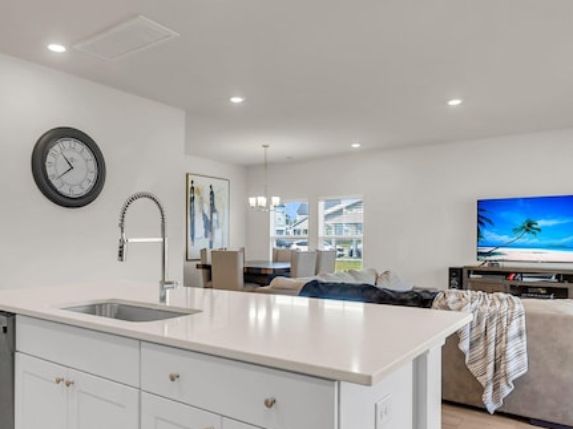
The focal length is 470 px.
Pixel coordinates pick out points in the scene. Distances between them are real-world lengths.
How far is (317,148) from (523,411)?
4983 mm

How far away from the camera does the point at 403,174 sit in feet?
24.6

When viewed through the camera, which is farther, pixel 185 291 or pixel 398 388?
pixel 185 291

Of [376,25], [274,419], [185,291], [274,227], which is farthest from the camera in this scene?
[274,227]

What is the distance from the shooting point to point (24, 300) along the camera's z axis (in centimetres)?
211

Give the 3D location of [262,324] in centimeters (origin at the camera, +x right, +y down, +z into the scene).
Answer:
(-9, 39, 163)

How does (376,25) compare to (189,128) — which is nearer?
(376,25)

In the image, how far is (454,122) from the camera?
5942 mm

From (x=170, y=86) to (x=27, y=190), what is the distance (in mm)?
1592

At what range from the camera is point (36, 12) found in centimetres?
286

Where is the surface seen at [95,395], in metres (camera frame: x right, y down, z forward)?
(-0.70, 0.66, 1.64)

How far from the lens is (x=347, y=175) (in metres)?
8.01

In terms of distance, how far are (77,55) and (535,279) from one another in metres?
5.72

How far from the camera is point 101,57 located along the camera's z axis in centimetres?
359

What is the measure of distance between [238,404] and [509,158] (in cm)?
636

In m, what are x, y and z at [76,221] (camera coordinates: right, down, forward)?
(-1.85, 0.06, 3.98)

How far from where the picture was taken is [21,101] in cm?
359

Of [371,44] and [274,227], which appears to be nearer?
[371,44]

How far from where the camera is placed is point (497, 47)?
12.0 ft

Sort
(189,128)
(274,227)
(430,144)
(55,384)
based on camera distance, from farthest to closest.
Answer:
(274,227) > (430,144) > (189,128) > (55,384)

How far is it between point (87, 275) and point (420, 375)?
10.9ft

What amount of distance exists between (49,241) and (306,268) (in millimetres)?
3554

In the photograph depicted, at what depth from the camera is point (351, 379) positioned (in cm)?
109
